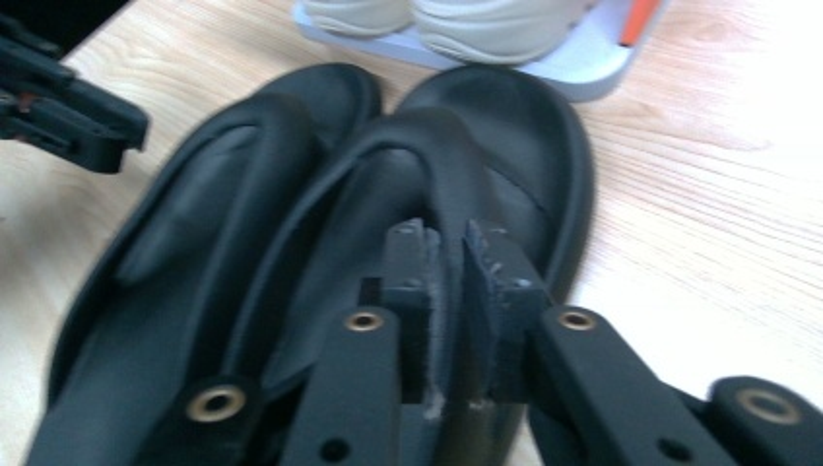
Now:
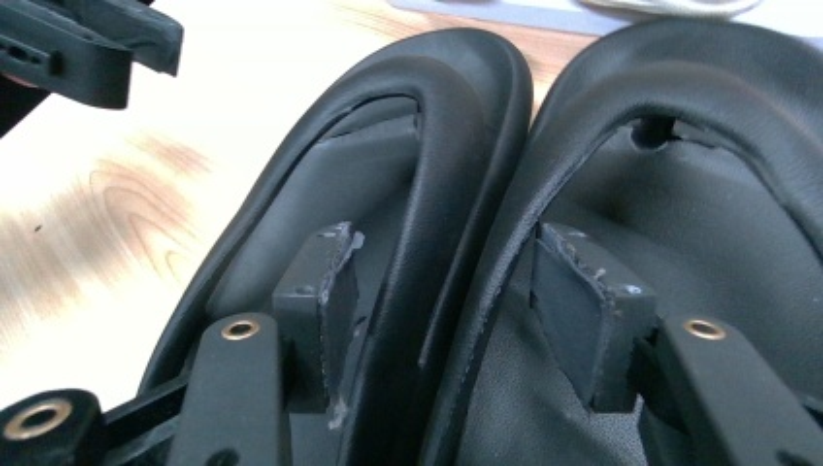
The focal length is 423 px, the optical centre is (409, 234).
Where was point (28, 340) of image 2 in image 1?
out of view
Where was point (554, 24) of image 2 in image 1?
[413, 59]
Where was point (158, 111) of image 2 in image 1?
hidden
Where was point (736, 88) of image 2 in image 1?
[455, 126]
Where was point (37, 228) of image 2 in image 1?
[2, 219]
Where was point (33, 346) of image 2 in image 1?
out of view
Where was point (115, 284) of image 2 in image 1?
[61, 264]
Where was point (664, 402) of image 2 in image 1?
on the gripper
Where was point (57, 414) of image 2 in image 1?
on the gripper
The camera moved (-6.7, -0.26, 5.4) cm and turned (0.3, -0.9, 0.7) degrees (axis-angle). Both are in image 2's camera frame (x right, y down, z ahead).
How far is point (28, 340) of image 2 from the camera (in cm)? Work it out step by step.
Same point in image 1: out of view, so can't triangulate
Estimated depth ≈ 22.5 cm
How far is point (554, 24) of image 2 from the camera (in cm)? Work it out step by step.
Same point in image 1: (413, 59)
Lens distortion: small
Corrected for the turn = (413, 59) rotated by (-0.3, 0.9, -0.7) degrees = (418, 61)
Parallax in x = 418 - 554 = -136 px
Pixels from centre = 418 - 409 = 9 px
Depth = (focal length * move right - pixels from centre * move ahead) / parallax = (423 * (-6.7) - 9 * 5.4) / (-136) = (-2834.1 - 48.6) / (-136) = -2882.7 / (-136) = 21.2 cm
